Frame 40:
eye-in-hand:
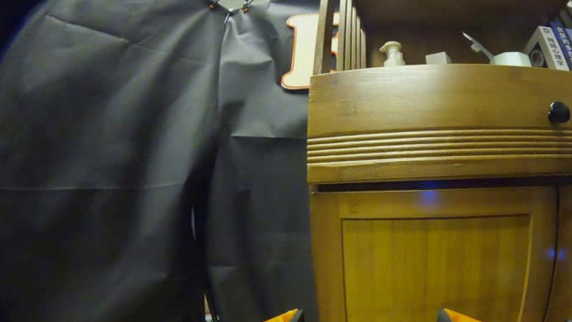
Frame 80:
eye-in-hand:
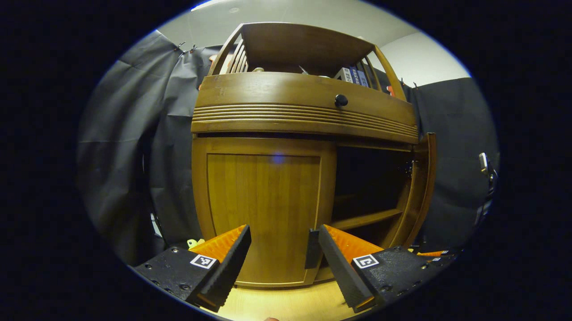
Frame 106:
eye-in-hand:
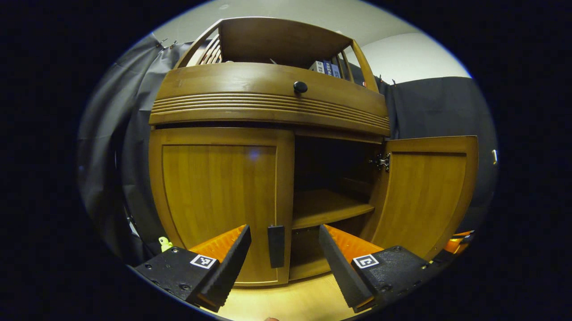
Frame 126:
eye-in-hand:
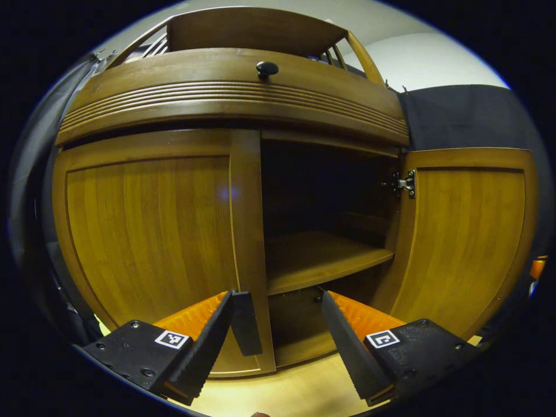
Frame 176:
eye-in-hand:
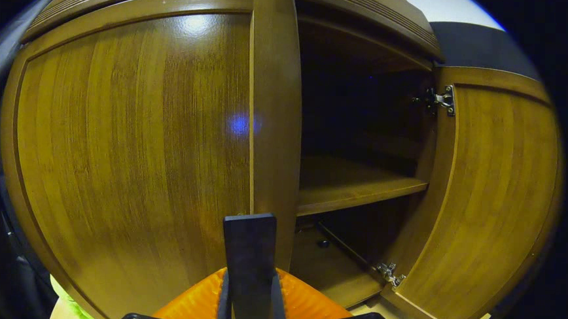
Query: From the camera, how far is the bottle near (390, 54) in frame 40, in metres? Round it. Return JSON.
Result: {"estimate_m": 0.50}
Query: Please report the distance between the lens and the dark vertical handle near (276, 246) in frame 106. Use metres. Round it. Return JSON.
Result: {"estimate_m": 0.22}
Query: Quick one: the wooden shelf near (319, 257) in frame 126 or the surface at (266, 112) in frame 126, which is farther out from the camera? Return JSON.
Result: {"estimate": "wooden shelf near (319, 257) in frame 126"}
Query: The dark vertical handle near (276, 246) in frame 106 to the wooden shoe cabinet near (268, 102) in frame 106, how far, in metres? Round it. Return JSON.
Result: {"estimate_m": 0.28}
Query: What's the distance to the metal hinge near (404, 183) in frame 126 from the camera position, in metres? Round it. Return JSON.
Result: {"estimate_m": 0.25}
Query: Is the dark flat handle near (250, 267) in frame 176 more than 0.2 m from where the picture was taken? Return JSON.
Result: {"estimate": false}
